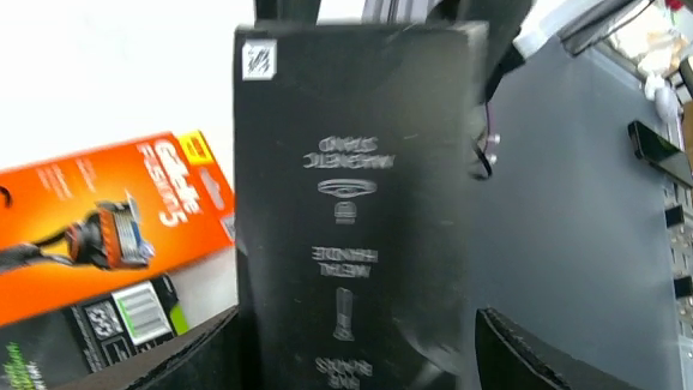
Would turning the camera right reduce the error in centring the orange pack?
No.

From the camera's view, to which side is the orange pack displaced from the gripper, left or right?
Left.

